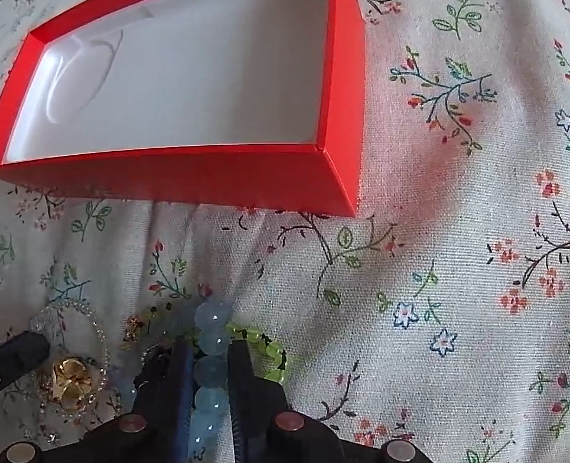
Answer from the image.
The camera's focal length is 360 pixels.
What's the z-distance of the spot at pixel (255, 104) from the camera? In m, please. About 0.107 m.
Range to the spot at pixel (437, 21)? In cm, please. Estimated at 14.0 cm.
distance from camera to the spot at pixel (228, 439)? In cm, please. Maybe 12.0 cm.
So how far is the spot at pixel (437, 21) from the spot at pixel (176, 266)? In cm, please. approx 16.9 cm
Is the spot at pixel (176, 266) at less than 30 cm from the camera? yes
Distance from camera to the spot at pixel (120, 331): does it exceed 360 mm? no
